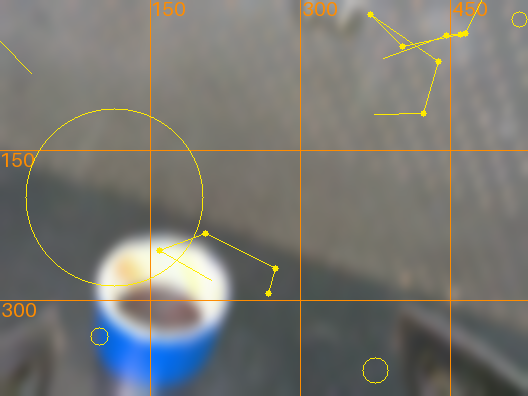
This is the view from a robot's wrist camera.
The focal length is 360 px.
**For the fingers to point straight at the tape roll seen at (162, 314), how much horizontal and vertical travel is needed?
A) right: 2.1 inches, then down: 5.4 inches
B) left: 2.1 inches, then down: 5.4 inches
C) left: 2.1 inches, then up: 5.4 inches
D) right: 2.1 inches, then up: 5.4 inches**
B) left: 2.1 inches, then down: 5.4 inches

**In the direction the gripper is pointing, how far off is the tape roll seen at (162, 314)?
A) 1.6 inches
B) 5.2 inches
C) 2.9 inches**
B) 5.2 inches

